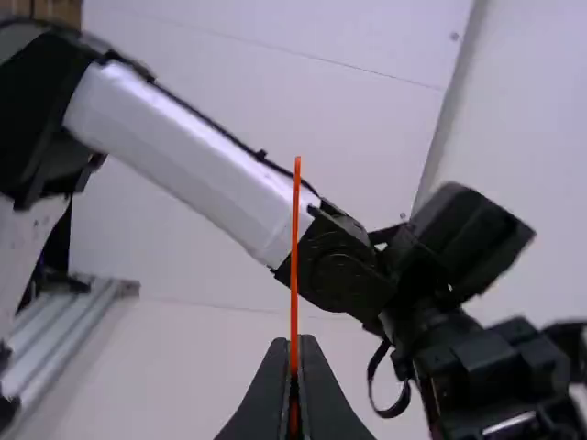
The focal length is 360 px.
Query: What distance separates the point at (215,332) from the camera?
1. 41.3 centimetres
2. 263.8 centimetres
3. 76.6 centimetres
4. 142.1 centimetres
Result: 3
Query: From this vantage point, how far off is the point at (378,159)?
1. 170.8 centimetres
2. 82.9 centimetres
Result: 2
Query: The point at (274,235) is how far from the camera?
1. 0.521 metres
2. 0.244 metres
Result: 2
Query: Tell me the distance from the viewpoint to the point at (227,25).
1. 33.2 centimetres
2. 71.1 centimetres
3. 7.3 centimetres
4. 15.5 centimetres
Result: 2
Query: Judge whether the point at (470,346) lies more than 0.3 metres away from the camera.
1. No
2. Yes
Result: 1
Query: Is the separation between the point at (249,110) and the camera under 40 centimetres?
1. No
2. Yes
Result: 1
